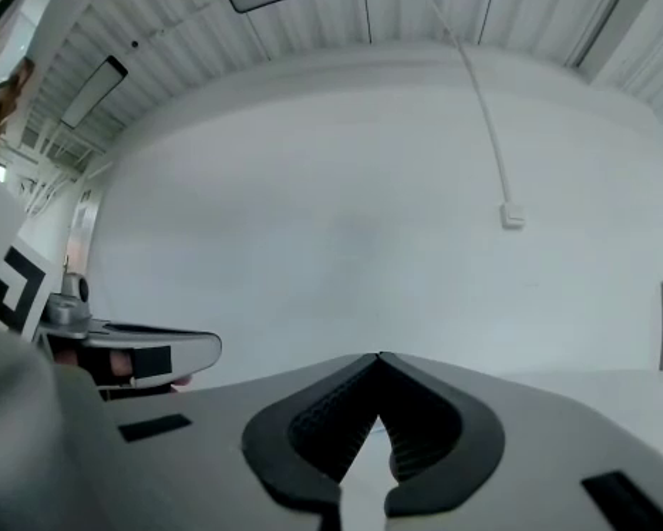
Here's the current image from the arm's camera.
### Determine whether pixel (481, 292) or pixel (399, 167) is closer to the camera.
pixel (481, 292)

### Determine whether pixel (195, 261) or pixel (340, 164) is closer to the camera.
pixel (340, 164)

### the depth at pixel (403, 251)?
~72.7 cm

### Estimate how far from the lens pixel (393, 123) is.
~81.5 cm

